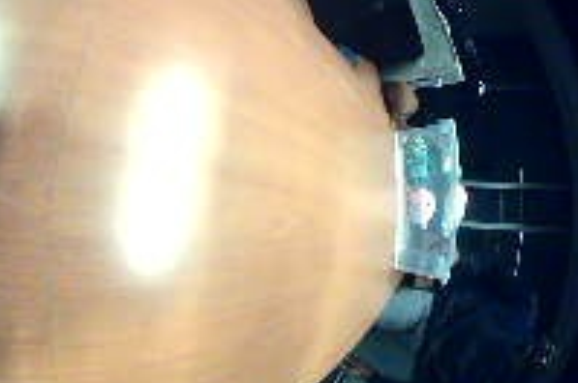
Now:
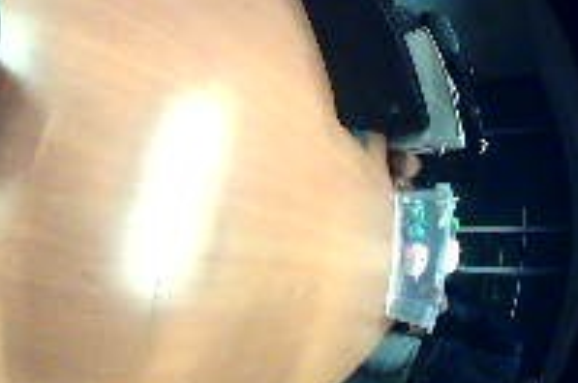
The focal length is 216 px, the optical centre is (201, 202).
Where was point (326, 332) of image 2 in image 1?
[332, 285]
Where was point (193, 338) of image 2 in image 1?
[131, 289]
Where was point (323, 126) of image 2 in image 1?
[300, 32]
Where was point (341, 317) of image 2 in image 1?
[348, 268]
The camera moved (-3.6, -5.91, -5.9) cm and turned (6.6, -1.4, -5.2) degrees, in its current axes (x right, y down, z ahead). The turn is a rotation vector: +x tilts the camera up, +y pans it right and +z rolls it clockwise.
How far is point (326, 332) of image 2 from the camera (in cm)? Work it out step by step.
Same point in image 1: (332, 285)
Lens distortion: too large to triangulate
Depth by eye ≈ 30.0 cm
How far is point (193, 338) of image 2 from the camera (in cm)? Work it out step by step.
Same point in image 1: (131, 289)
Lens distortion: too large to triangulate
Depth by eye ≈ 17.2 cm
